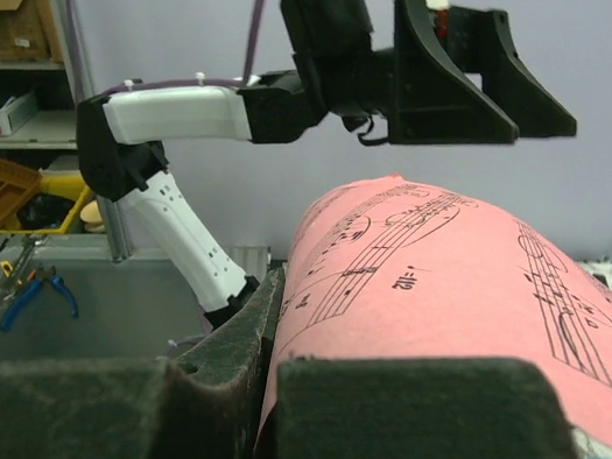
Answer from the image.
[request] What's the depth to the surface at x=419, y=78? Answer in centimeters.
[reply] It's roughly 30.5 centimeters from the lens.
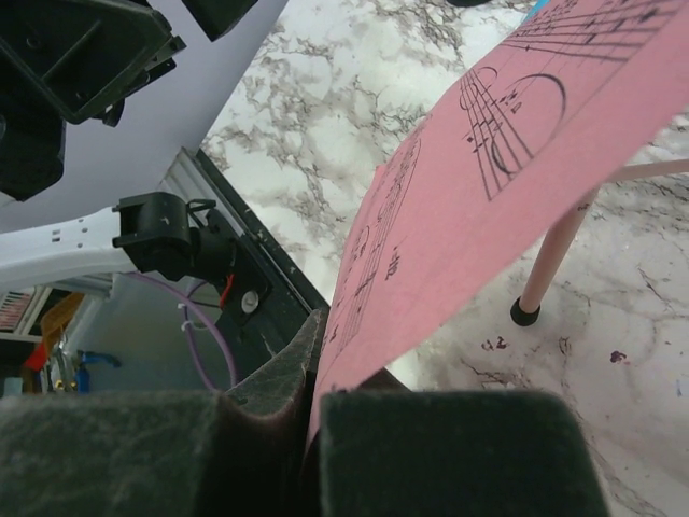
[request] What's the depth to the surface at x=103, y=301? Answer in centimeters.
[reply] It's roughly 78.6 centimeters from the lens.
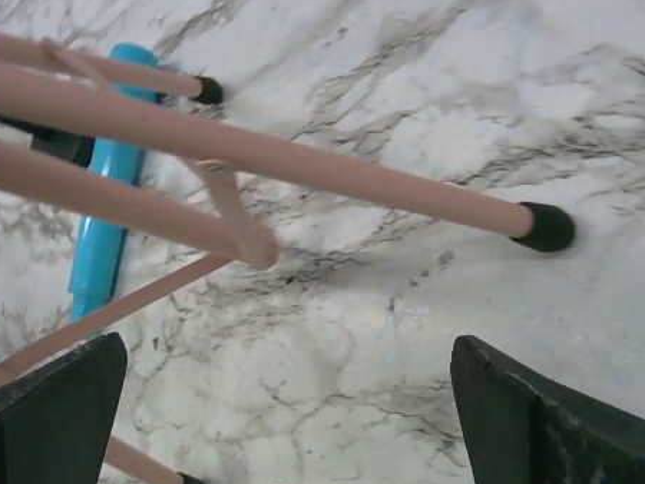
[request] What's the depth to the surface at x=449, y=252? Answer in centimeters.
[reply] It's roughly 27.6 centimeters from the lens.
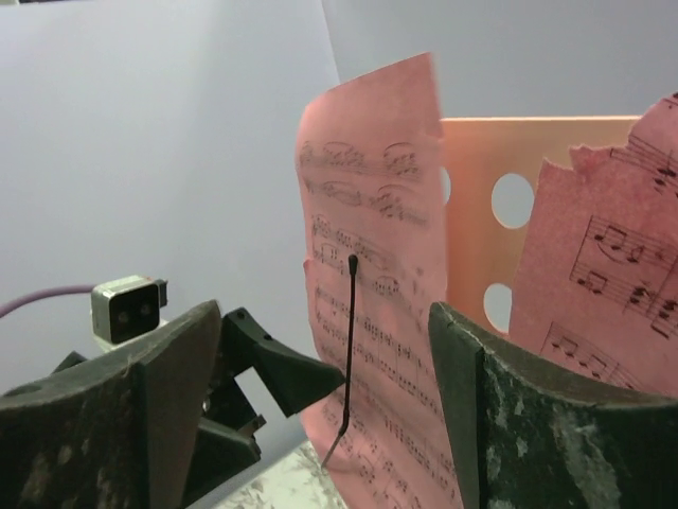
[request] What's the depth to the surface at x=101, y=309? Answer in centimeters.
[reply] It's roughly 29.3 centimeters from the lens.
